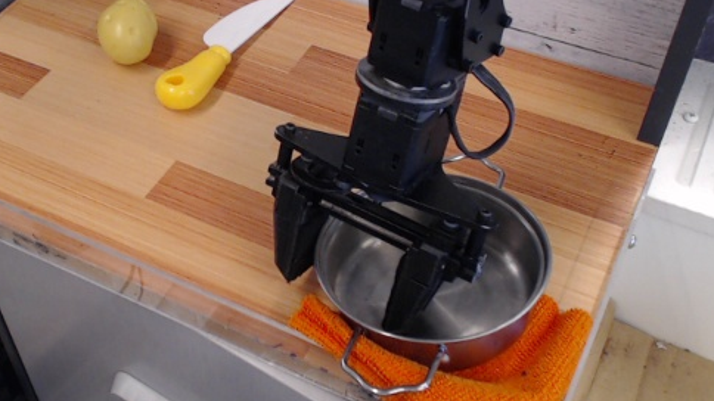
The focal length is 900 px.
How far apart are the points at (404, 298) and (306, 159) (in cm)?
7.3
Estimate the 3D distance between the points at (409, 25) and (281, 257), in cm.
12.7
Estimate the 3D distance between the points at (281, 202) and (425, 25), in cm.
10.7
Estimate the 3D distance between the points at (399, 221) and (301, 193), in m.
0.043
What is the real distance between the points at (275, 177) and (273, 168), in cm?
0.4
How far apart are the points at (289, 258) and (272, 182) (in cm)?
3.5
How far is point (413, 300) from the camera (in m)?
0.370
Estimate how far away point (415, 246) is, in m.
0.361
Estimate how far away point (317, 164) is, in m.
0.391
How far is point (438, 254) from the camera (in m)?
0.356
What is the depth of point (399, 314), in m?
0.378
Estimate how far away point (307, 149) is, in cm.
37.9
